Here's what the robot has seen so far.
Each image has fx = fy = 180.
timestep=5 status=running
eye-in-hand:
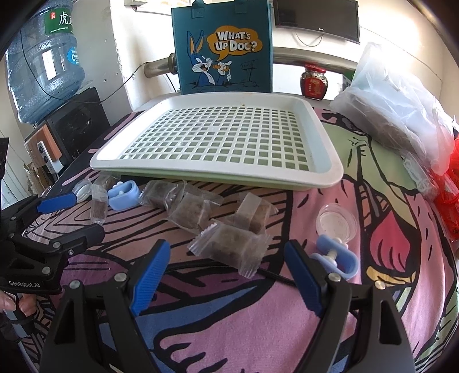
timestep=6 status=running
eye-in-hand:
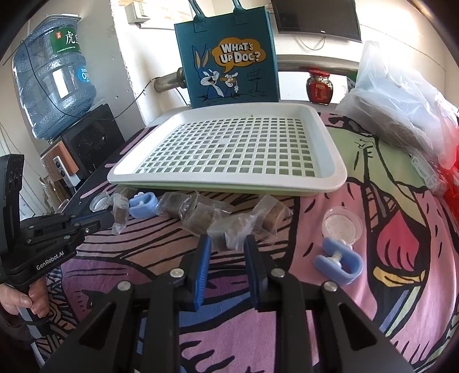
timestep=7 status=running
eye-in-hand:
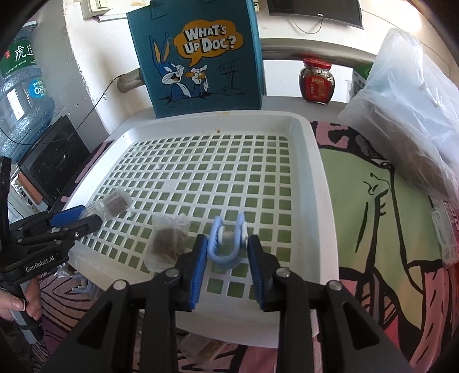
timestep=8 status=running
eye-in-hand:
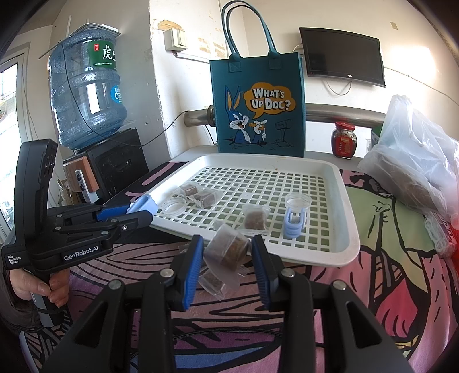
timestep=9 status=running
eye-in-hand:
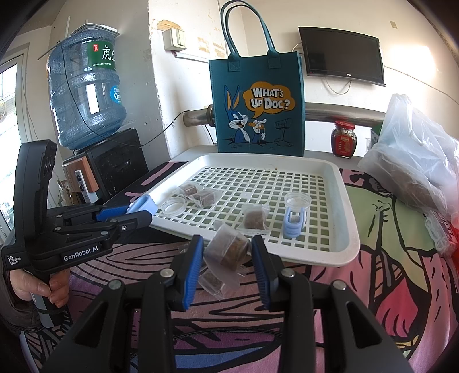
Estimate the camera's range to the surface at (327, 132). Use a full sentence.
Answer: The surface at (327, 132) lies at roughly 131.9 cm from the camera.
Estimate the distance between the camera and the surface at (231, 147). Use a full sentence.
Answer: The distance from the camera to the surface at (231, 147) is 51.2 cm.
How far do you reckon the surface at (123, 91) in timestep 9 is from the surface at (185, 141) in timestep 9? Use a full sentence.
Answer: A string stretched from the surface at (123, 91) in timestep 9 to the surface at (185, 141) in timestep 9 would measure 33.0 cm.
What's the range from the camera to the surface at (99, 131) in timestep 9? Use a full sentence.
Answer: Along the camera's viewing axis, the surface at (99, 131) in timestep 9 is 38.1 cm out.
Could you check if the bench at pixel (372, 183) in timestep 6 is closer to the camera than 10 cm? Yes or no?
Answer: no
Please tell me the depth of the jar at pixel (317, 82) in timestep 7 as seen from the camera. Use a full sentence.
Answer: Measured from the camera, the jar at pixel (317, 82) in timestep 7 is 27.7 cm away.
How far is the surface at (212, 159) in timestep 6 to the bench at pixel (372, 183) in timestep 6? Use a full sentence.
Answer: From the surface at (212, 159) in timestep 6 to the bench at pixel (372, 183) in timestep 6 it is 22.0 cm.
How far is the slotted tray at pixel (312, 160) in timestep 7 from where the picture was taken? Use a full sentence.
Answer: The slotted tray at pixel (312, 160) in timestep 7 lies at roughly 14.9 cm from the camera.
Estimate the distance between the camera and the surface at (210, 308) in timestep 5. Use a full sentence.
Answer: Along the camera's viewing axis, the surface at (210, 308) in timestep 5 is 10.5 cm out.
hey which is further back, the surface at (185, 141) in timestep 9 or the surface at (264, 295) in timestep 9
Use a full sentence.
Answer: Checking the surface at (185, 141) in timestep 9 against the surface at (264, 295) in timestep 9, the farther from the camera turns out to be the surface at (185, 141) in timestep 9.
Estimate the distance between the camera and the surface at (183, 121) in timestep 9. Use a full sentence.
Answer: The range from the camera to the surface at (183, 121) in timestep 9 is 60.8 cm.
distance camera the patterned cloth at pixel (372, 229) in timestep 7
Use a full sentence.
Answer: Along the camera's viewing axis, the patterned cloth at pixel (372, 229) in timestep 7 is 12.5 cm out.
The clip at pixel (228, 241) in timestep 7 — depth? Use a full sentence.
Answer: The distance between the lens and the clip at pixel (228, 241) in timestep 7 is 12.8 cm.
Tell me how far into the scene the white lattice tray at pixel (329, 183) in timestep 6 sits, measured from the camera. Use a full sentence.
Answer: Seen from the camera, the white lattice tray at pixel (329, 183) in timestep 6 lies at a depth of 13.8 cm.
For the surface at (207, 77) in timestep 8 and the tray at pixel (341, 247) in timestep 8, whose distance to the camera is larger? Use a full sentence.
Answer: Between the surface at (207, 77) in timestep 8 and the tray at pixel (341, 247) in timestep 8, the greater distance from the camera belongs to the surface at (207, 77) in timestep 8.
